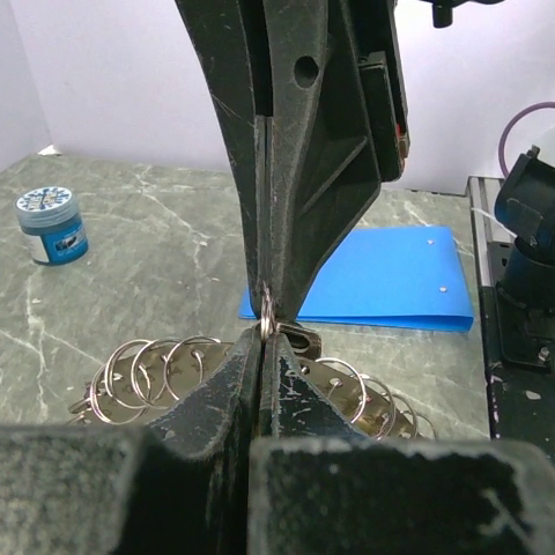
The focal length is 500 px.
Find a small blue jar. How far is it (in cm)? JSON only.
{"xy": [49, 216], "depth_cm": 53.7}
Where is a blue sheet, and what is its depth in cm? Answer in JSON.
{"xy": [385, 274], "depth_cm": 52.9}
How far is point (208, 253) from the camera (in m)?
0.590
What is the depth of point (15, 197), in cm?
70.6
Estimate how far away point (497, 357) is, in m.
0.449
